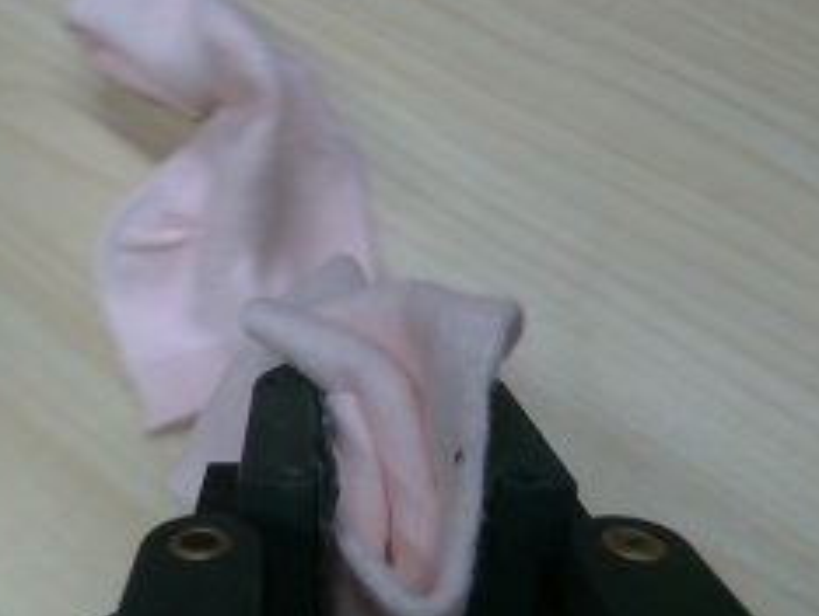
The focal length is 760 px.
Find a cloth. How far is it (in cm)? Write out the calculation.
Location: (243, 211)
Endpoints: (133, 193), (353, 157)
Size in the image = √((353 - 133)² + (193 - 157)²) = 223 px
Physical size ≈ 6.2 cm
Depth = focal length · physical size / size in the image = 760 · 6.2 / 223 = 21.1 cm
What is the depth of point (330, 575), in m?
0.085
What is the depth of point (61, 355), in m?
0.208
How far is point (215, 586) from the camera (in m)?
0.066
